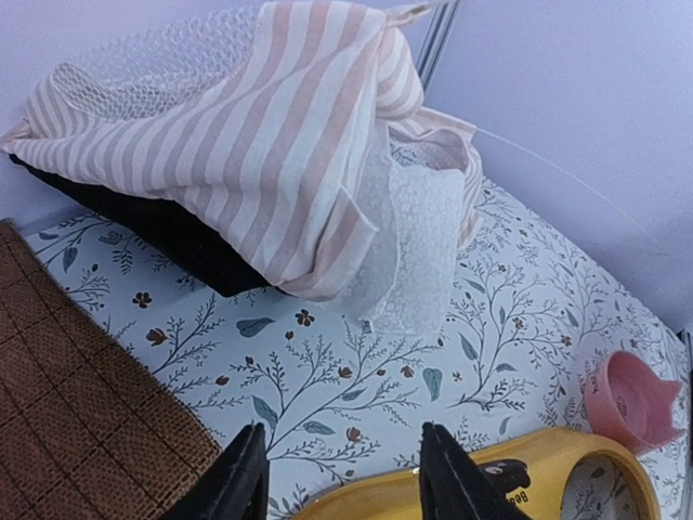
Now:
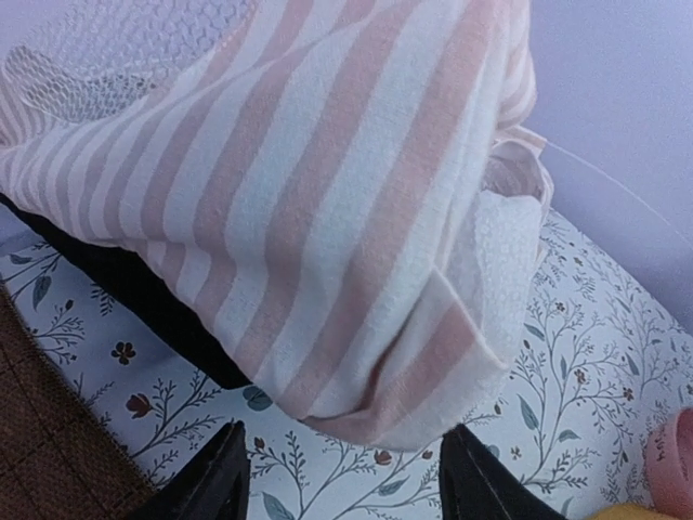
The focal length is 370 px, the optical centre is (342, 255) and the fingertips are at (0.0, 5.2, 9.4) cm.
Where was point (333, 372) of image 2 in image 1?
[295, 250]
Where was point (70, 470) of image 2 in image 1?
[104, 383]
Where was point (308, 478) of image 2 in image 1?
[287, 385]
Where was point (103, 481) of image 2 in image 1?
[130, 389]
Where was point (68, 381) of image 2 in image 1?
[99, 323]
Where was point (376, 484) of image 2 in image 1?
[340, 392]
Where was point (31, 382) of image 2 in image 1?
[70, 323]
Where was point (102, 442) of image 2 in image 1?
[129, 362]
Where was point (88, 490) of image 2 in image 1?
[118, 396]
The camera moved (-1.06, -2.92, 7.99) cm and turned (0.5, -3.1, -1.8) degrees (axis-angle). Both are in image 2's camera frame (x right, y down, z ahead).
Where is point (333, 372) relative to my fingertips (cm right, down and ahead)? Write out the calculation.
In image 1: (295, 250)
Lens distortion: small
Corrected for the turn = (295, 250) rotated by (-0.5, 3.1, 1.8) degrees = (315, 252)
Parallax in y = 252 - 372 = -120 px
Pixels from centre = 252 - 255 = -3 px
Depth = (focal length * move down - pixels from centre * move ahead) / parallax = (370 * (-2.92) - (-3) * 7.99) / (-120) = (-1080.4 - (-23.97)) / (-120) = -1056.43 / (-120) = 8.8 cm
Right of the camera = (x - centre x) * depth / focal length = (333 - 342) * 8.8 / 370 = -0.2 cm
Down from the camera = (y - centre y) * depth / focal length = (372 - 255) * 8.8 / 370 = 2.8 cm
Offset = (right, down, depth) - fingertips = (-0.2, 2.8, 8.8) - (0.0, 5.2, 9.4) = (-0.2, -2.4, -0.6) cm
Between the fingers? no
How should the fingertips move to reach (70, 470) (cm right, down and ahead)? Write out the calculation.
In image 1: (104, 383)
Lens distortion: too large to triangulate
Estimated depth: about 13.6 cm
Right of the camera: about -14.5 cm
Down from the camera: about 11.4 cm
Offset = (right, down, depth) - fingertips = (-14.5, 11.4, 13.6) - (0.0, 5.2, 9.4) = (-14.5, 6.2, 4.2) cm
Between the fingers? no
